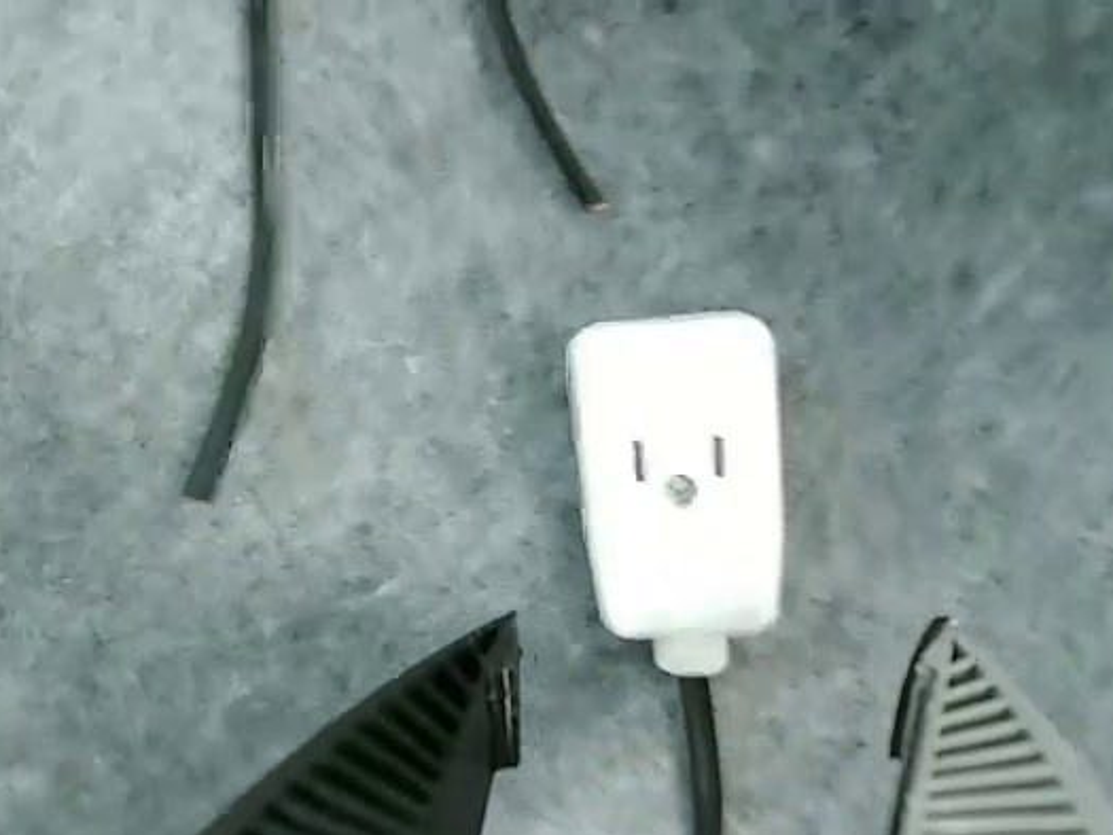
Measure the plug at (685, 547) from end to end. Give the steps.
True span ≈ 5.9 cm
Endpoints: (668, 318), (695, 675)
Span in pixels = √((695 − 668)² + (675 − 318)²) = 358 px
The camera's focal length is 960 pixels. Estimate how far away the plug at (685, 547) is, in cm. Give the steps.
Distance from the camera = focal length × true span ÷ span in pixels = 960 × 5.9 ÷ 358 = 15.8 cm
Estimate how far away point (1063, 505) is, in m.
0.154
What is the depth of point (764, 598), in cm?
14.8
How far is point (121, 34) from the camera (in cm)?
17.5
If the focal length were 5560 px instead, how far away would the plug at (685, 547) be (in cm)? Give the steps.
Distance from the camera = focal length × true span ÷ span in pixels = 5560 × 5.9 ÷ 358 = 91.6 cm
